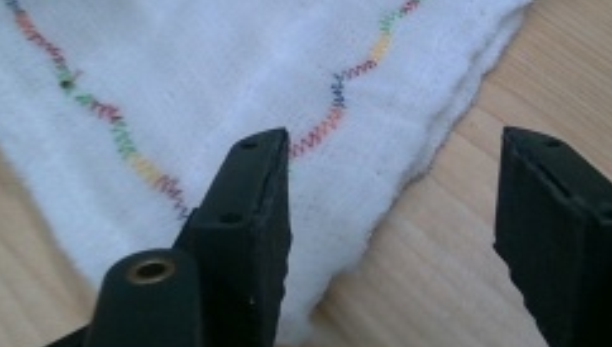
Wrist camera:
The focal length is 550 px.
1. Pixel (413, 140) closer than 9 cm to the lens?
no
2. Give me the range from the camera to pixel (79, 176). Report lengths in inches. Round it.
approximately 6 in
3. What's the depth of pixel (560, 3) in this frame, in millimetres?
approximately 200 mm
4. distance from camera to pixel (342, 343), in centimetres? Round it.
approximately 14 cm
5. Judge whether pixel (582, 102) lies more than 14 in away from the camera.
no
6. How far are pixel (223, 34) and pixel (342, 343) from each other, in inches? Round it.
approximately 4 in
